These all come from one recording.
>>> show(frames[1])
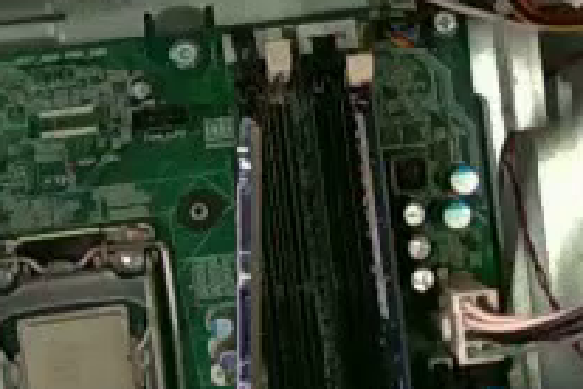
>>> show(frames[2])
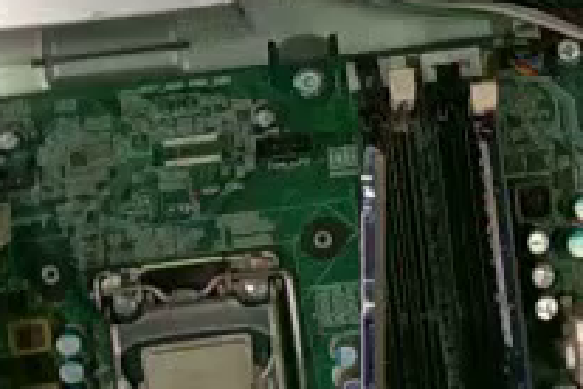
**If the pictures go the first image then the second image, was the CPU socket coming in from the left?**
Yes.

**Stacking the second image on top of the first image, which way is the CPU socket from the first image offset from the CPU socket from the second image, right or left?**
Left.

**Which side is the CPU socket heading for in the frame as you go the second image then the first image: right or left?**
Left.

